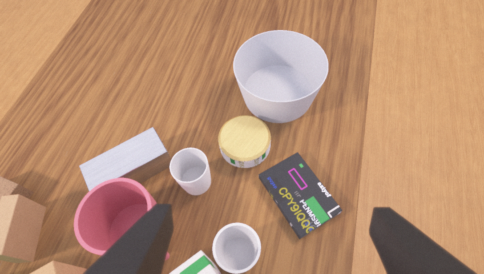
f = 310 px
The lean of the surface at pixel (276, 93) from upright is 90°.
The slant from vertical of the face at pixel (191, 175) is 90°.
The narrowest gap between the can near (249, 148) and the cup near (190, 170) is 3.2 centimetres.
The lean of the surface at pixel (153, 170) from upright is 0°.
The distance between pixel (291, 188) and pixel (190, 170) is 16.3 centimetres.
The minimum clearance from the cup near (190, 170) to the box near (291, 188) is 7.5 centimetres.
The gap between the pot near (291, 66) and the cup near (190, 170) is 11.7 centimetres.
